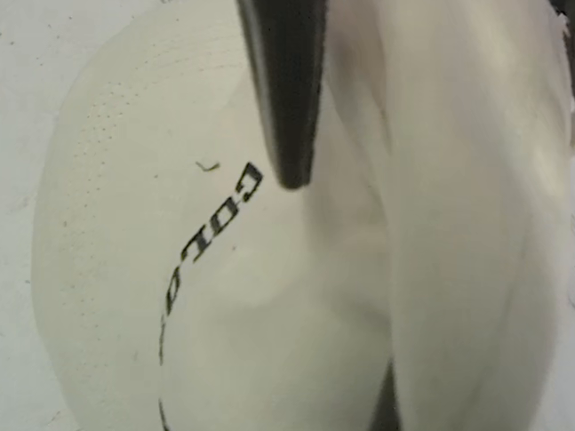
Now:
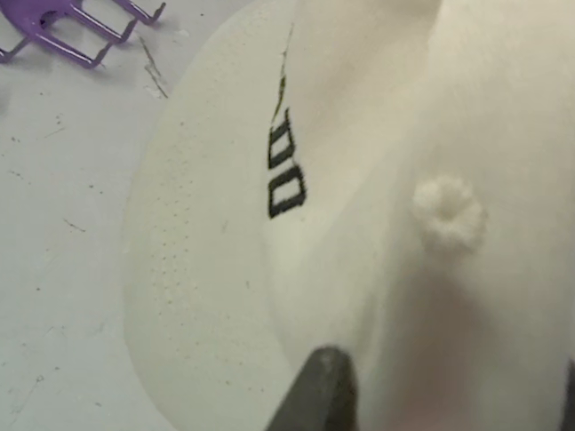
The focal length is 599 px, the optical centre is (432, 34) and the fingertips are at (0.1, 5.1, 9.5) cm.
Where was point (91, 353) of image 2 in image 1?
[15, 229]
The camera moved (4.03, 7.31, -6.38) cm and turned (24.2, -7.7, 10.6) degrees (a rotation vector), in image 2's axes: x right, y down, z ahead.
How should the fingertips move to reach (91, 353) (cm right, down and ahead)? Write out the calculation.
In image 1: (15, 229)
Lens distortion: small
Without the rotation = (15, 229) rotated by (-24.2, 7.7, -10.6) degrees = (99, 632)
Parallax in y = 632 - 353 = 279 px
Pixels from centre = 632 - 34 = 598 px
Depth = (focal length × move down - pixels from centre × move ahead) / parallax = (599 × 7.31 - 598 × (-6.38)) / 279 = (4378.69 - (-3815.24)) / 279 = 8193.93 / 279 = 29.4 cm
Right of the camera ≈ -16.8 cm
Down from the camera ≈ 14.7 cm
From the fingertips = (right, down, depth) - fingertips = (-16.8, 14.7, 29.4) - (0.1, 5.1, 9.5) = (-16.9, 9.6, 19.9) cm
Is that point where the fingertips would close? no
